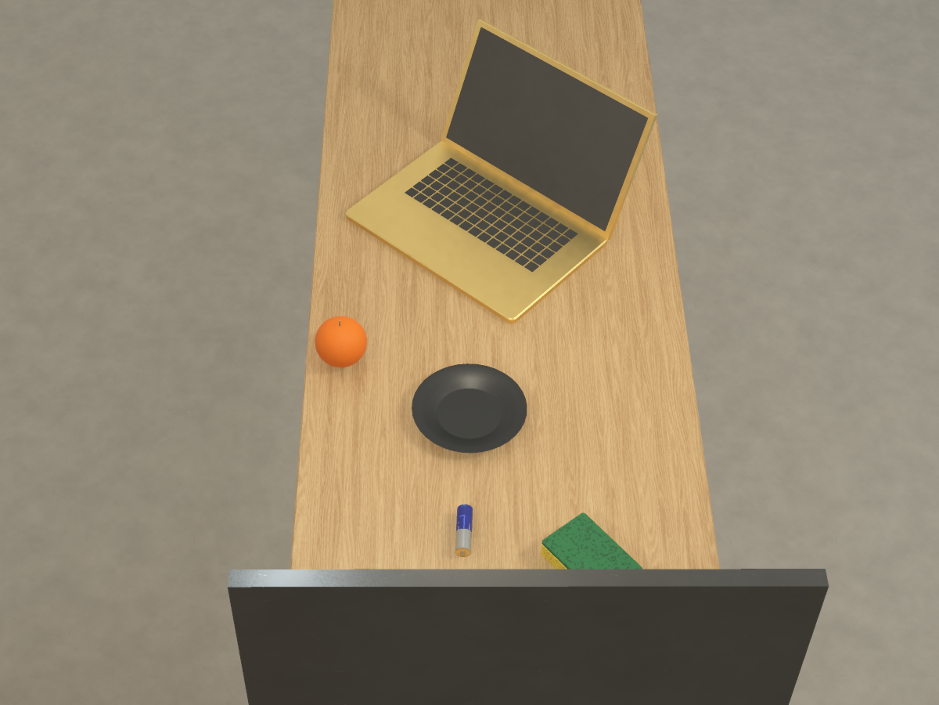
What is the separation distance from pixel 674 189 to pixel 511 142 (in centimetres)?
143.3

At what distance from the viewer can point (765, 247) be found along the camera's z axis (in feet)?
12.28

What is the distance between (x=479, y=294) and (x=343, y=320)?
0.752 ft

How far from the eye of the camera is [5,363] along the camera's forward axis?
3.46 meters

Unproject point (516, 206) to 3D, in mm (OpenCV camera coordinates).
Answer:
(75, -230, 2487)

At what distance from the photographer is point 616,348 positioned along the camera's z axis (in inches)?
90.85

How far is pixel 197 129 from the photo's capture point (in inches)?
157.10

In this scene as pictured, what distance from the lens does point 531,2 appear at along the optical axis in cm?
286.0

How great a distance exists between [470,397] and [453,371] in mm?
47

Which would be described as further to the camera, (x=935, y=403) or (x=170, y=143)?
(x=170, y=143)

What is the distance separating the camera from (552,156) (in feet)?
8.09

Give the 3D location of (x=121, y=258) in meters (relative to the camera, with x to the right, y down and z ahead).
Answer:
(-0.813, -0.220, 3.685)

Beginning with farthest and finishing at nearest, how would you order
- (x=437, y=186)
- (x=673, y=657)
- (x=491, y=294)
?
(x=437, y=186), (x=491, y=294), (x=673, y=657)

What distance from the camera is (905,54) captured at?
4.24 metres

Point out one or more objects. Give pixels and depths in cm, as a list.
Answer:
- plate (469, 408): 222.3 cm

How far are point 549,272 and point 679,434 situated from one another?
348 mm

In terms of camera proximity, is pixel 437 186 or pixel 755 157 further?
pixel 755 157

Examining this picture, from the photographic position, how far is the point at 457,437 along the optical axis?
86.12 inches
